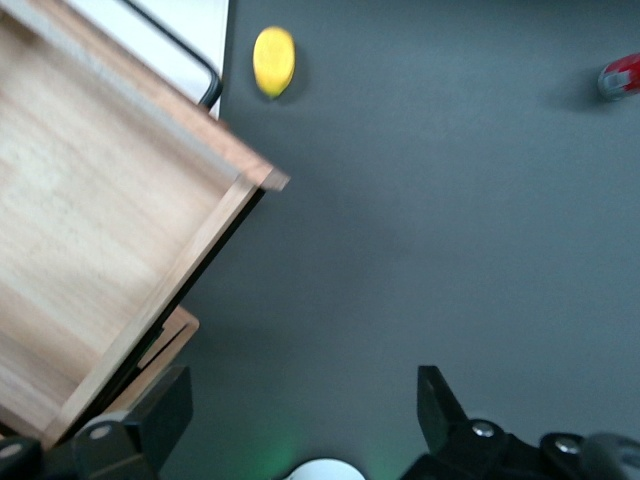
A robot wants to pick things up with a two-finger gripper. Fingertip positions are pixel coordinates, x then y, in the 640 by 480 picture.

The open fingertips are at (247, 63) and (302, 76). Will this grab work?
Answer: Yes

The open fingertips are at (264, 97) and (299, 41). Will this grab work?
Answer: Yes

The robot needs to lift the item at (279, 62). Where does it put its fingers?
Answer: [[250, 66], [302, 66]]

